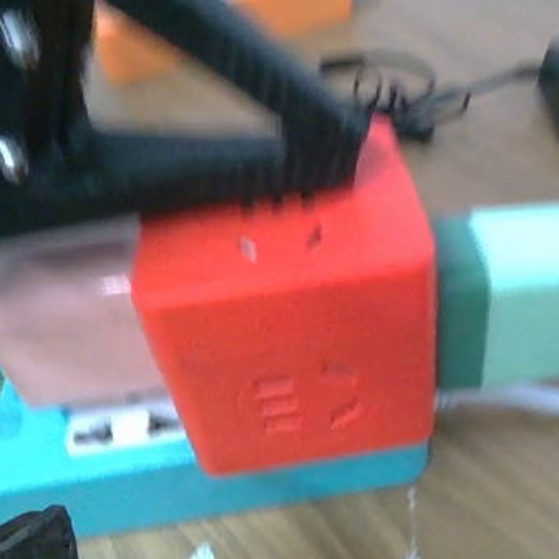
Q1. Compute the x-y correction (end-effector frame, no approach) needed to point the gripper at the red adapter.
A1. Correction is 0.7 inches to the left and 0.4 inches up.

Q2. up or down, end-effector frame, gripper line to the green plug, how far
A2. Target offset 0.5 inches up.

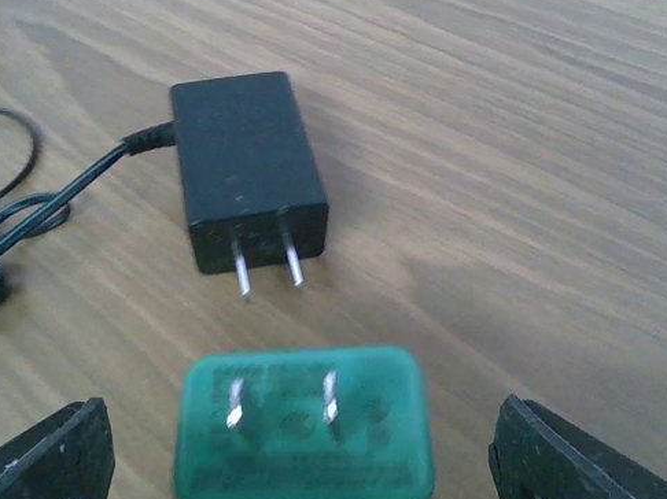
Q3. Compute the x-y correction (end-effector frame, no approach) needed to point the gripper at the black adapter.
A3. Correction is 0.5 inches to the left and 1.2 inches up.

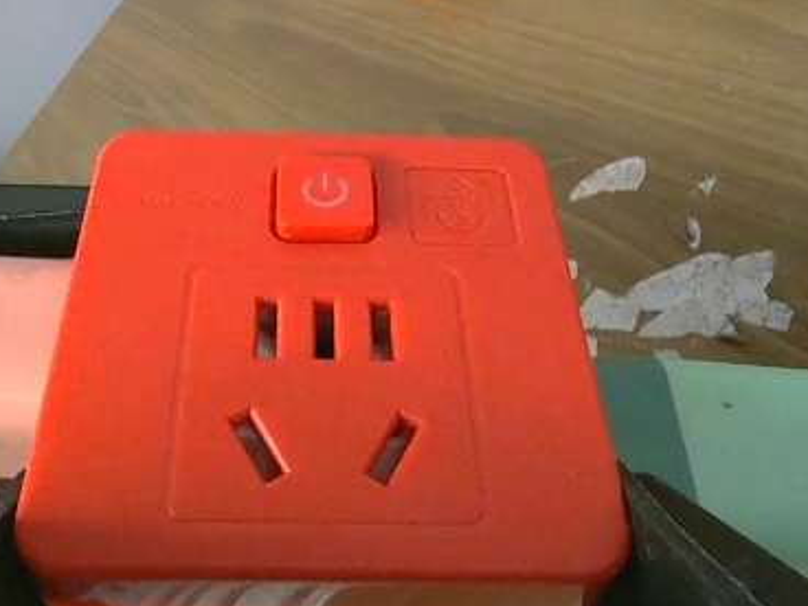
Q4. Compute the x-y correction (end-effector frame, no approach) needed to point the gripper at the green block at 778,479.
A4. Correction is 2.1 inches to the right and 0.0 inches up.

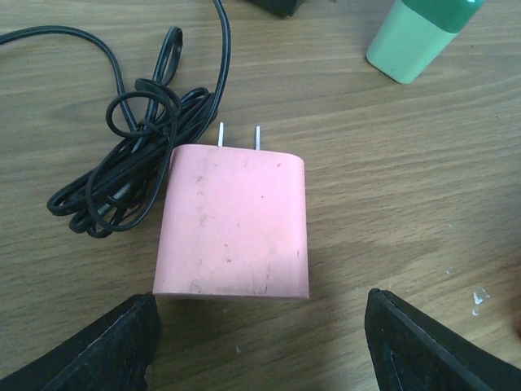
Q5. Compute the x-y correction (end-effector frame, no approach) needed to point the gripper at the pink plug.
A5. Correction is 0.3 inches to the left and 1.2 inches up.

